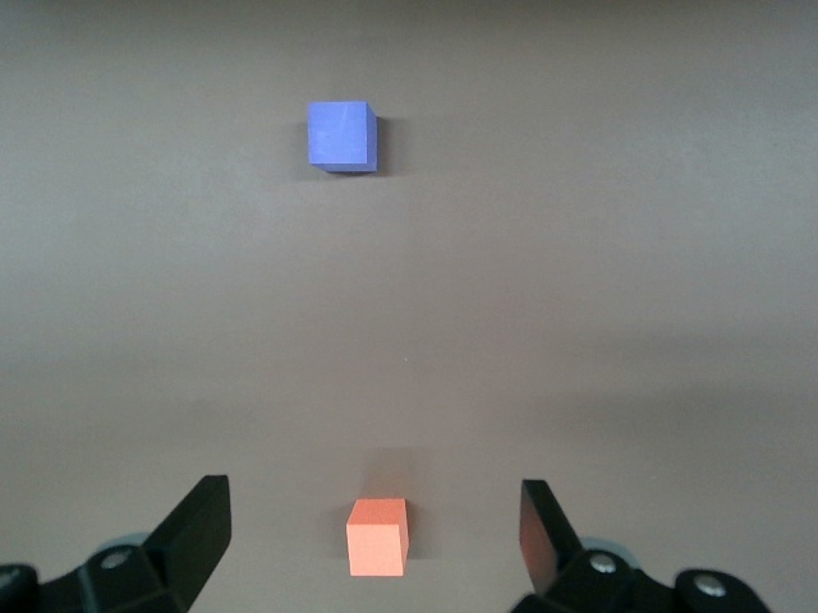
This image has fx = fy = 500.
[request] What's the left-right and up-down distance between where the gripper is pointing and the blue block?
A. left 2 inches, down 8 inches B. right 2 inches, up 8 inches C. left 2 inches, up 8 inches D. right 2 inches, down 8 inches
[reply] C.
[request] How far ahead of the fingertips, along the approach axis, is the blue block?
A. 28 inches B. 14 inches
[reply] B.
